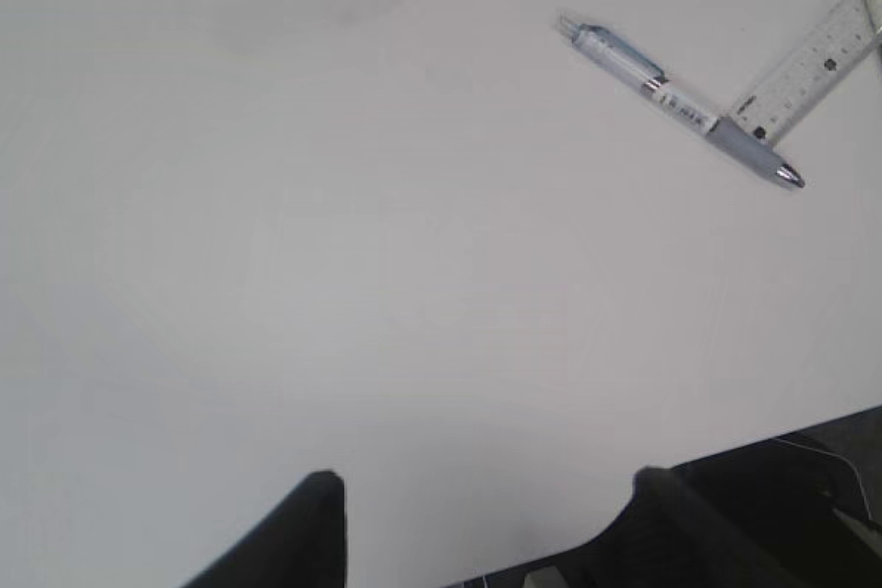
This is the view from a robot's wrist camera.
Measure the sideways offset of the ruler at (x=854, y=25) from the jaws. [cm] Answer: 19.2 to the right
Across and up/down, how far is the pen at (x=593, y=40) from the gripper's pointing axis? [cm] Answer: 5.5 to the right, 7.7 up
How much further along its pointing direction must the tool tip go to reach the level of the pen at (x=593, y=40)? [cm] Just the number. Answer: 29.4
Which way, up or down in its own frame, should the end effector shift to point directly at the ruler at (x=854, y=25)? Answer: up
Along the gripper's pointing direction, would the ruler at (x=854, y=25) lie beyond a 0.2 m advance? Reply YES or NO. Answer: YES
